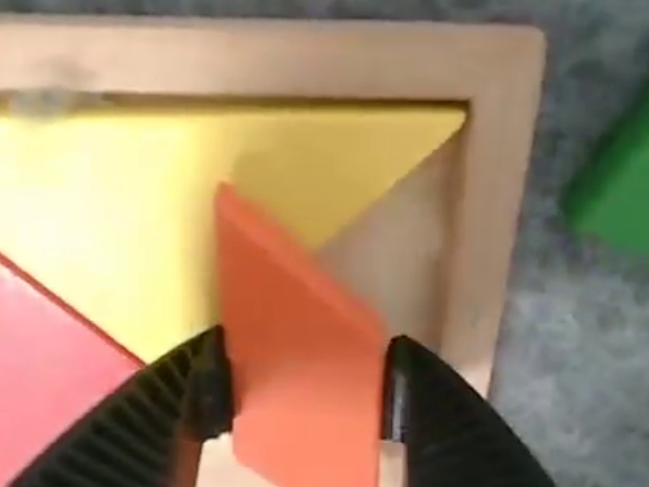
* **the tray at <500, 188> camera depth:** 114mm
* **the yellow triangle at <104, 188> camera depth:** 109mm
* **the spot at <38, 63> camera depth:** 102mm
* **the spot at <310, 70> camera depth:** 103mm
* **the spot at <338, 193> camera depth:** 110mm
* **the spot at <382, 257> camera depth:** 122mm
